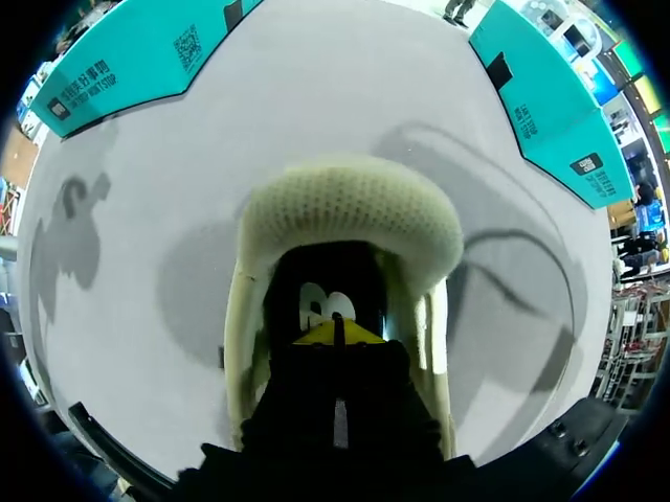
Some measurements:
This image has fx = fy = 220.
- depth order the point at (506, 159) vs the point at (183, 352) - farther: point at (506, 159)
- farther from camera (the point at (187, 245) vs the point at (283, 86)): point at (283, 86)
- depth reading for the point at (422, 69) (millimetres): 194
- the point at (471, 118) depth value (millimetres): 190
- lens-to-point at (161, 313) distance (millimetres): 121
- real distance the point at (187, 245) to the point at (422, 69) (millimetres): 301
